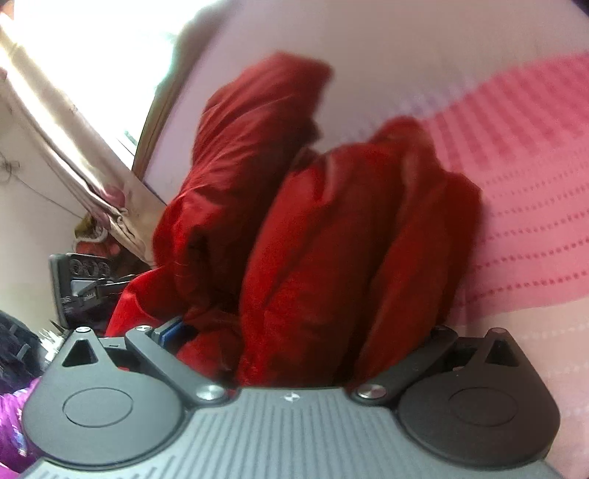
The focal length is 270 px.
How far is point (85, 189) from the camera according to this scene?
79.2 centimetres

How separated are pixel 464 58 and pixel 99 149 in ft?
3.69

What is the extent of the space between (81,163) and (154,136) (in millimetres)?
409

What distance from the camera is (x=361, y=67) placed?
1.149 feet

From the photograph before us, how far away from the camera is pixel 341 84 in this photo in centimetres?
38.6

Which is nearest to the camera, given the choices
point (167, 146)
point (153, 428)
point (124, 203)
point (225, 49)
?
point (153, 428)

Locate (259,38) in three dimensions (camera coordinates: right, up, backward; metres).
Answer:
(-0.069, 0.381, -0.370)

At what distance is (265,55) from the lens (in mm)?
393

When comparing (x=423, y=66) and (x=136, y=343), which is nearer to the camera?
(x=136, y=343)

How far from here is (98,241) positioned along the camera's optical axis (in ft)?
3.48

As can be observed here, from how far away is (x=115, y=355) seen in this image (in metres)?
0.07

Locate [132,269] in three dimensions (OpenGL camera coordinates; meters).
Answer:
(-0.765, -0.063, -1.103)

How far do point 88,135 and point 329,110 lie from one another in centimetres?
92.1

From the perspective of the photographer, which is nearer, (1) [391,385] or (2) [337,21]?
(1) [391,385]

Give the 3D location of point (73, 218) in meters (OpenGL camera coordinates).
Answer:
(-1.343, 0.222, -1.225)

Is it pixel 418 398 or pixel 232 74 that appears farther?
pixel 232 74

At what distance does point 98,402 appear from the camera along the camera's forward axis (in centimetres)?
4.4

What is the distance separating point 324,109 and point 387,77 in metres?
0.13

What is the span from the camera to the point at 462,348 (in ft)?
0.26

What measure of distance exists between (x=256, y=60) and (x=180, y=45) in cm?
19.9

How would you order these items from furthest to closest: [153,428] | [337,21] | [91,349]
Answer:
[337,21] → [91,349] → [153,428]

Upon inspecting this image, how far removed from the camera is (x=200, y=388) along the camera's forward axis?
60 millimetres

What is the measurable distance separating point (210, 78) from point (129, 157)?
2.072ft
